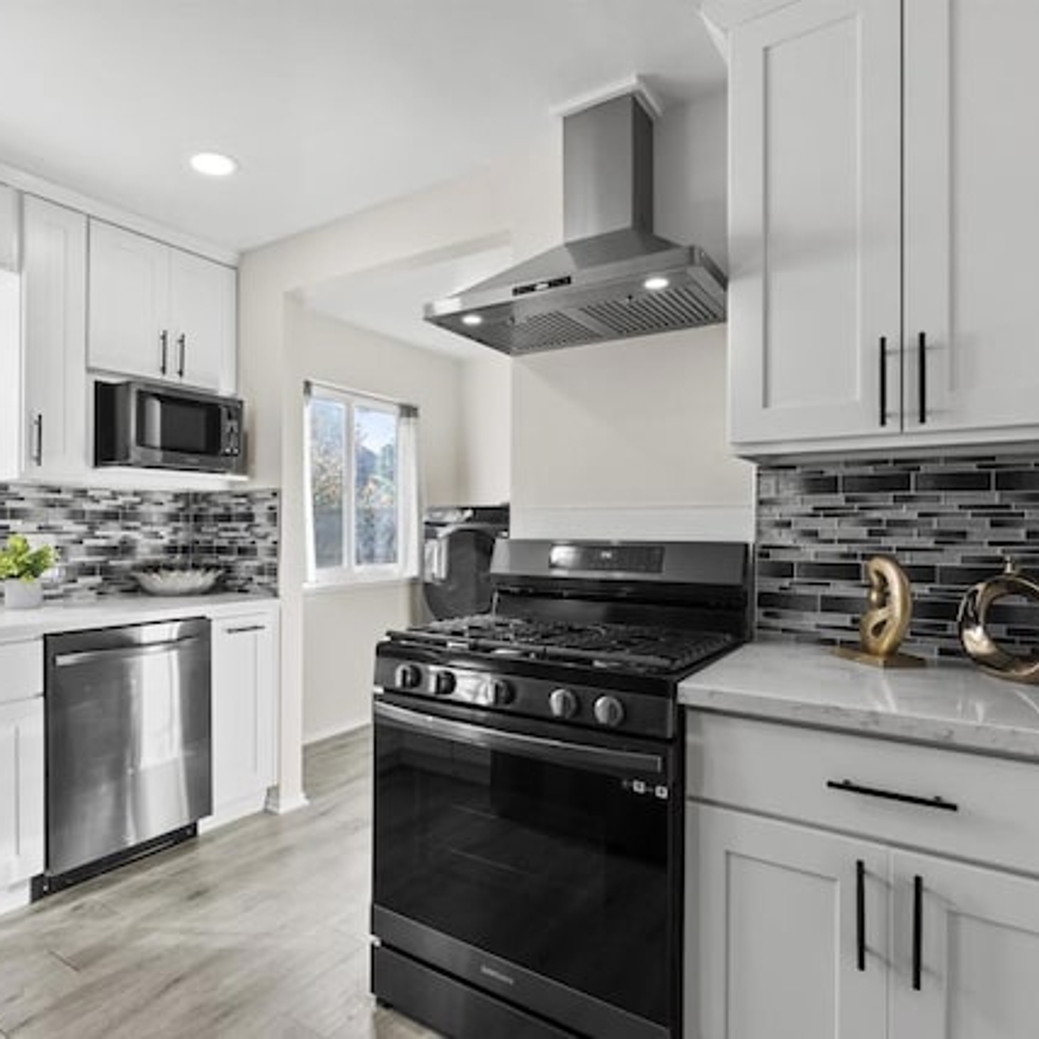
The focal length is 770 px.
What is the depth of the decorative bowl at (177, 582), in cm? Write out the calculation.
Opposite edges: (134, 576), (221, 574)
Actual span ~ 37.4 cm
Span in pixels = sqrt((221 - 134)**2 + (576 - 574)**2) = 87 px
Distance = focal length * actual span / span in pixels = 770 * 37.4 / 87 = 331.0 cm
